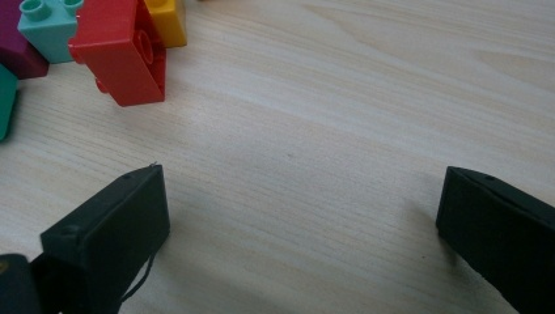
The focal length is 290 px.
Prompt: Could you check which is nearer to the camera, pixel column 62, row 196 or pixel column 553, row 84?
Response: Pixel column 62, row 196

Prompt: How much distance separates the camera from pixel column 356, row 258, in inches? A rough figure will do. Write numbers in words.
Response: Four inches

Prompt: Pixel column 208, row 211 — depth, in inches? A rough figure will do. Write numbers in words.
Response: Four inches

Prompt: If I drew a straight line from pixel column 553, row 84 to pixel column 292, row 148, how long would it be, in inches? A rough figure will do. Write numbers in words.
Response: Five inches

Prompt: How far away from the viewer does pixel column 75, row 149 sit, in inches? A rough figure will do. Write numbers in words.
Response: Four inches

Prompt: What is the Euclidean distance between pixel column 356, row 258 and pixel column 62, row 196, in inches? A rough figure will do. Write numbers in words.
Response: Four inches

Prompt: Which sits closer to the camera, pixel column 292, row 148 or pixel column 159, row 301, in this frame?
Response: Pixel column 159, row 301

